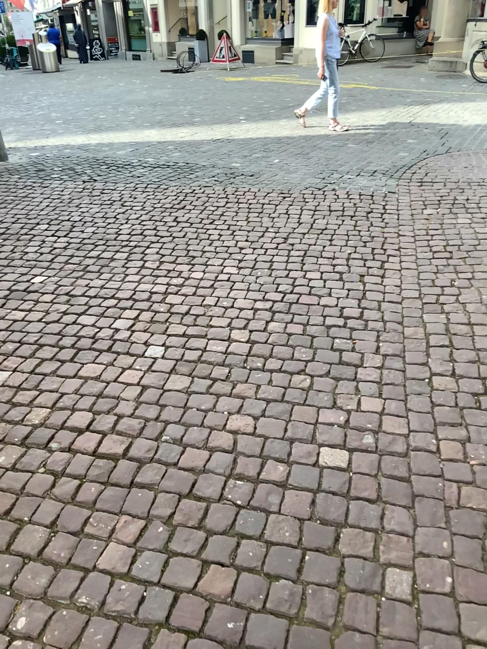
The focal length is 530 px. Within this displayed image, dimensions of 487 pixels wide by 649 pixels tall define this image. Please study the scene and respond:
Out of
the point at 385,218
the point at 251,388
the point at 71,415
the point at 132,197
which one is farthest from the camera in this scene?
the point at 132,197

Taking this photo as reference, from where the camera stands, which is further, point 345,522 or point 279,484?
point 279,484

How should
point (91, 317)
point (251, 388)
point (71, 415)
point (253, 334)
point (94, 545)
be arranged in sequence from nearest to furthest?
point (94, 545) < point (71, 415) < point (251, 388) < point (253, 334) < point (91, 317)

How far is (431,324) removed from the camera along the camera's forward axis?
2785 mm

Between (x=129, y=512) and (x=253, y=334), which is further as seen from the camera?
(x=253, y=334)

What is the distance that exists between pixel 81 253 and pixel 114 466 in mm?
2206

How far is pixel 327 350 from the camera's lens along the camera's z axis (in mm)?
2633

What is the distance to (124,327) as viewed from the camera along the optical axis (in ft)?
9.43

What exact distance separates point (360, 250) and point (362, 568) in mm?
2501

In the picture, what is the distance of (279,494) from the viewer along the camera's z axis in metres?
1.84

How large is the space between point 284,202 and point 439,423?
9.92 feet

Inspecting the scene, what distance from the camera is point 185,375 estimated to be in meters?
2.47

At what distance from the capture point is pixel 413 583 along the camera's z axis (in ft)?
5.04

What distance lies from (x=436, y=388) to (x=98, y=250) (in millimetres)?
2538

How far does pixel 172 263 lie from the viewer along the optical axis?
3.61 meters

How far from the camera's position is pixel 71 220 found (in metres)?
4.43

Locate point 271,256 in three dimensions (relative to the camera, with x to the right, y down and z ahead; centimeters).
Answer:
(20, -42, 369)

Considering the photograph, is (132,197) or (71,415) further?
(132,197)

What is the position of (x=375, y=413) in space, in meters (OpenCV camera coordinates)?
(0.55, 0.40, 2.20)

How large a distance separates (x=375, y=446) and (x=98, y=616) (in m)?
1.11

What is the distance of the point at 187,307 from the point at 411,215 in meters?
2.23

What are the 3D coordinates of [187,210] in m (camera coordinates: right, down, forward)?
(-0.47, -0.92, 4.60)

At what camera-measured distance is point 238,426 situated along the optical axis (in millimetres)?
2160
